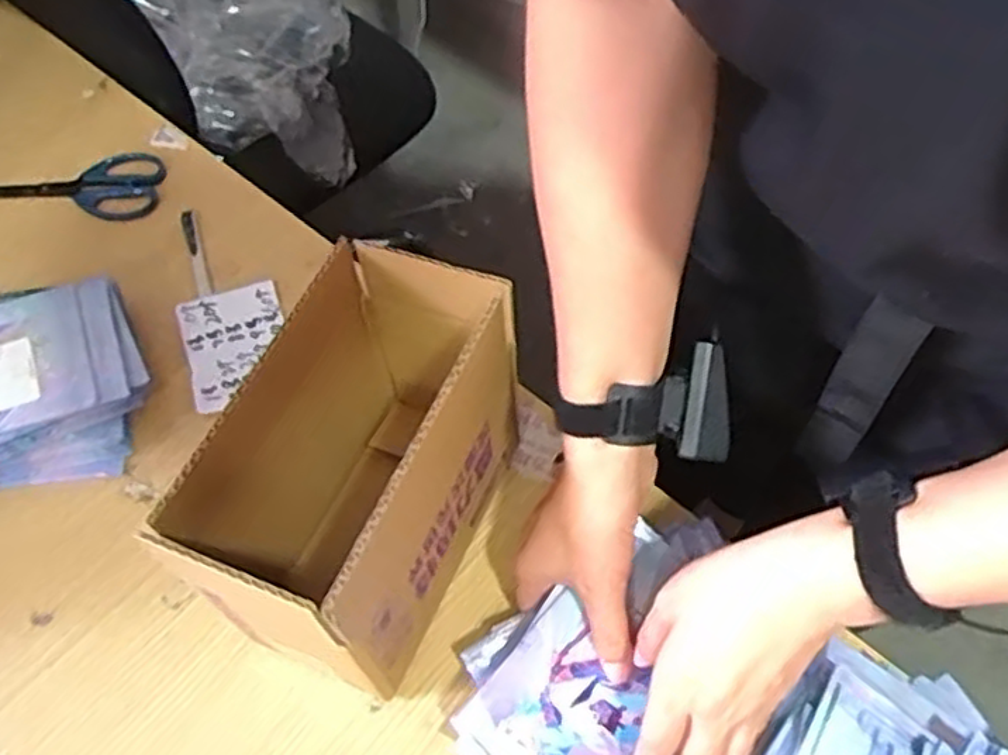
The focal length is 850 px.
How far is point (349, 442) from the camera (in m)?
0.487
